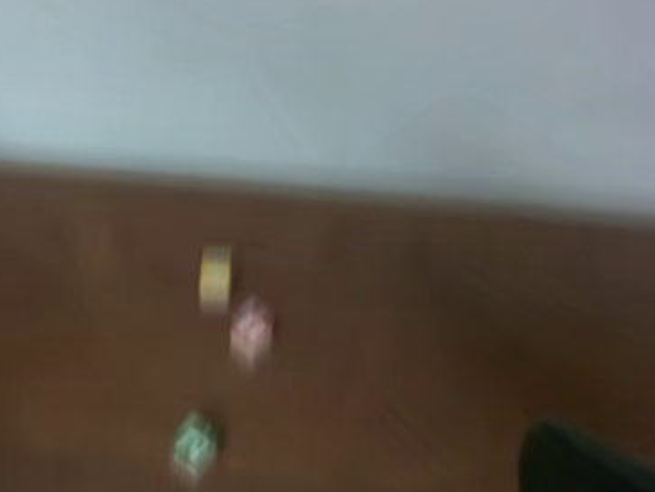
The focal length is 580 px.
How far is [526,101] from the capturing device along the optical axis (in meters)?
0.619

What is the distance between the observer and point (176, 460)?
0.505 meters

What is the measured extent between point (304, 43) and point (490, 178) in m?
0.269

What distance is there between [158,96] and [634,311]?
544 mm

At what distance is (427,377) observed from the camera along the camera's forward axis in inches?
22.58

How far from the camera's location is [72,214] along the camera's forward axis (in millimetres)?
651

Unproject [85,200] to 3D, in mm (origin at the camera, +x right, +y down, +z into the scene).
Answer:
(-291, -56, 665)

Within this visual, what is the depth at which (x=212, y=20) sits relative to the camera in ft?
1.851

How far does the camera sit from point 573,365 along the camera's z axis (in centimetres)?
59.5

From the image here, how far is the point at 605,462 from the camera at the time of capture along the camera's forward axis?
8.1 cm

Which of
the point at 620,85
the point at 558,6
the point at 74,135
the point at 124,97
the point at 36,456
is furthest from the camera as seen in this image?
the point at 74,135

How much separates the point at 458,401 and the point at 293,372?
153 millimetres

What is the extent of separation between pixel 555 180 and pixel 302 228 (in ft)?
0.937

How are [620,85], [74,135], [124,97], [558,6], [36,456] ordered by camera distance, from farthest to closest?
1. [74,135]
2. [124,97]
3. [620,85]
4. [558,6]
5. [36,456]

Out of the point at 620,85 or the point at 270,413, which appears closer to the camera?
the point at 270,413

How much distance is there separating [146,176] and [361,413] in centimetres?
37.8

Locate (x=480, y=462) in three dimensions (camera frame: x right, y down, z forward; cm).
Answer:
(12.9, 18.8, 53.3)

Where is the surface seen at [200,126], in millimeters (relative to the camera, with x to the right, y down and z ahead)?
(-151, -140, 672)

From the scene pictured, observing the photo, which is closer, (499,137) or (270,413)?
(270,413)

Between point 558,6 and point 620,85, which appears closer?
point 558,6

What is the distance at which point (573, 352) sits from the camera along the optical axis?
0.603 metres

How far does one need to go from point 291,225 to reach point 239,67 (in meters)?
0.182

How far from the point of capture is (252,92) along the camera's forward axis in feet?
2.067
